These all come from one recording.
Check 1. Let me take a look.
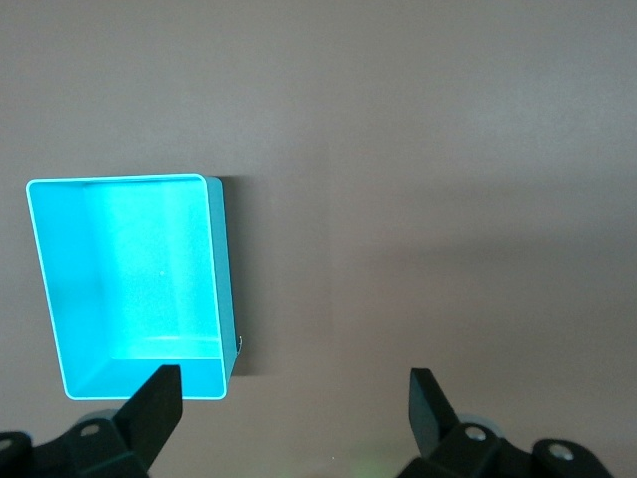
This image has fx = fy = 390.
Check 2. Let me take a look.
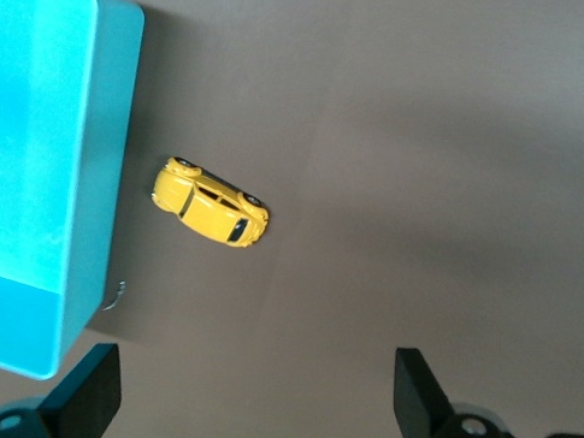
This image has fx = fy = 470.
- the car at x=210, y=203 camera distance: 16 in.
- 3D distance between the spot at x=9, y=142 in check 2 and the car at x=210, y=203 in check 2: 8 in.
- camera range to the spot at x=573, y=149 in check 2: 15 in.
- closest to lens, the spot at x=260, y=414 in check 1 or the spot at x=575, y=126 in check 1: The spot at x=575, y=126 in check 1.
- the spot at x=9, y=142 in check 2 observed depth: 17 in.
